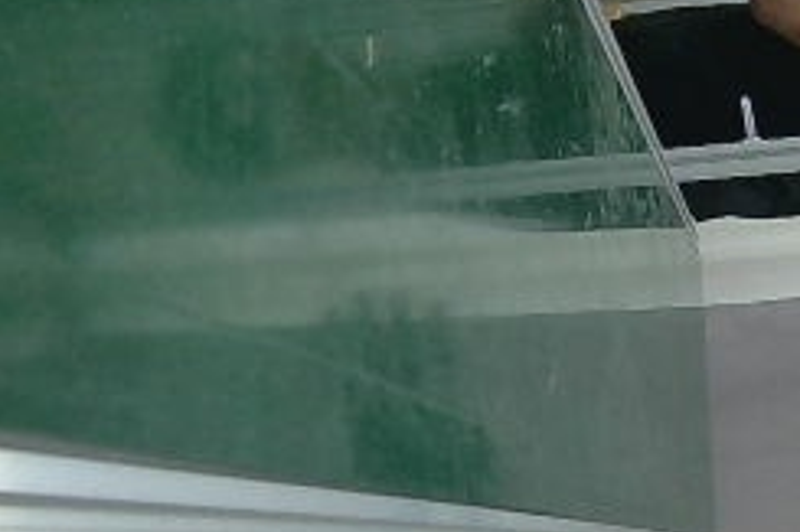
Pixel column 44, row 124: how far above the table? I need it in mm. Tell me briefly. Relative to the table, the height of pixel column 44, row 124 is 0 millimetres.
